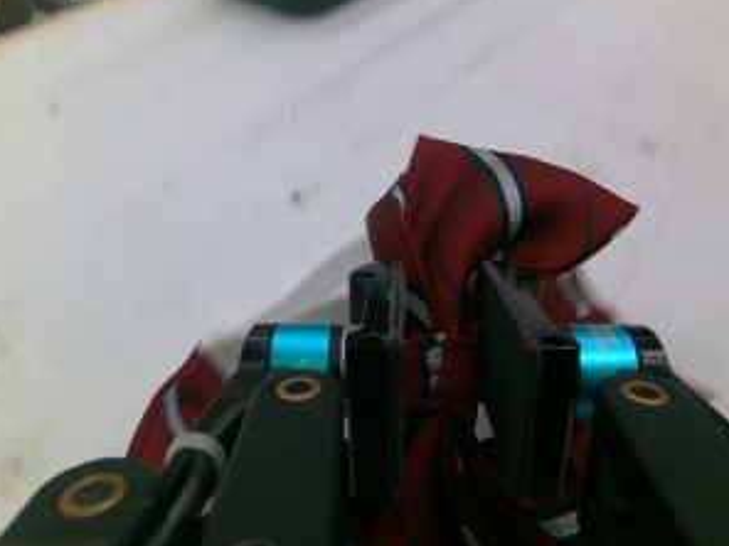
the point at <304, 183> or the point at <119, 50> farther away: The point at <119, 50>.
Distance (the point at <119, 50>, the point at <375, 426>): 12.6 inches.
the point at <314, 293> distance to camera: 7.0 inches.
the point at <680, 11> depth from viewpoint: 12.1 inches.
the point at <80, 43> distance from viewpoint: 12.9 inches.
